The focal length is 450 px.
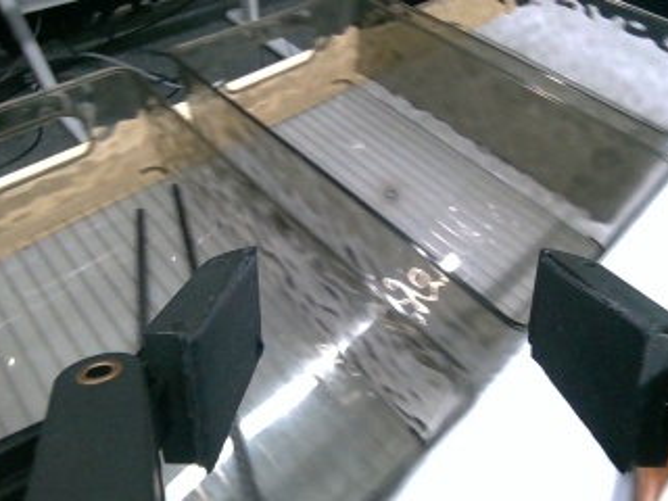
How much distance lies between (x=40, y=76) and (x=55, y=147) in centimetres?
130.5

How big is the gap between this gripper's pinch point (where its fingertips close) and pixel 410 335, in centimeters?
13.2

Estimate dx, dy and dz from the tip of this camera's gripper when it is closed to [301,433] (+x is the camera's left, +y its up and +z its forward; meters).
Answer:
(0.031, -0.079, 0.103)

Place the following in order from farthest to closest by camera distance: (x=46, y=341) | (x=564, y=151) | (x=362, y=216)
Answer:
(x=564, y=151), (x=46, y=341), (x=362, y=216)

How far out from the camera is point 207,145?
0.763ft

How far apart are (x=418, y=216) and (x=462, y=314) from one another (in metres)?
0.124

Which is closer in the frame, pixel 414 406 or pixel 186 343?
pixel 186 343

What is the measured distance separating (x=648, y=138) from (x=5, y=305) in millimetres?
370

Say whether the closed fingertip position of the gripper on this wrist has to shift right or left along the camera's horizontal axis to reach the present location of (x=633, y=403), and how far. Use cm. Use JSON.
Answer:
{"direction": "right", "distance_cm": 3.1}

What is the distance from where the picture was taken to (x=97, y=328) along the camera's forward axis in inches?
9.74

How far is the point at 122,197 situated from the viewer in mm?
304

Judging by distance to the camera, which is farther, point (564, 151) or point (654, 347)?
point (564, 151)

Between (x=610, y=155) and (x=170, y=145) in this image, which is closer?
(x=610, y=155)

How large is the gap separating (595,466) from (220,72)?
0.320 metres

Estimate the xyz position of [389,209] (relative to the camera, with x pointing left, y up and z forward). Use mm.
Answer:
(-38, 28, 305)

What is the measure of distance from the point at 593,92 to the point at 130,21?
1.850 m

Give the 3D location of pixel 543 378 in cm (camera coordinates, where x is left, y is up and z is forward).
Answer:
(-11.3, -6.9, 23.7)

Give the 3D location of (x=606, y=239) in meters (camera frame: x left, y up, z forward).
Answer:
(-0.185, 0.008, 0.296)

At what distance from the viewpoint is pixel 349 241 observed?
0.231 meters

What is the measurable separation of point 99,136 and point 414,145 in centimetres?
21.5

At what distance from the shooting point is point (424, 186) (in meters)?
0.320

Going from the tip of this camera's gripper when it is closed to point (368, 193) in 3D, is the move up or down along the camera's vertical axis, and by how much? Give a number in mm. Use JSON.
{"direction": "up", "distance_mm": 47}

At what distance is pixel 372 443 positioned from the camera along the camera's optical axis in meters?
0.214

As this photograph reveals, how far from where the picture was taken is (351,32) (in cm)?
36.5

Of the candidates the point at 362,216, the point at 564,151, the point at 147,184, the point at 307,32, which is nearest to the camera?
the point at 362,216

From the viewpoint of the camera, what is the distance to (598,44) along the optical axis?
38.3cm

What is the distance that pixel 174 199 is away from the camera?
0.998ft
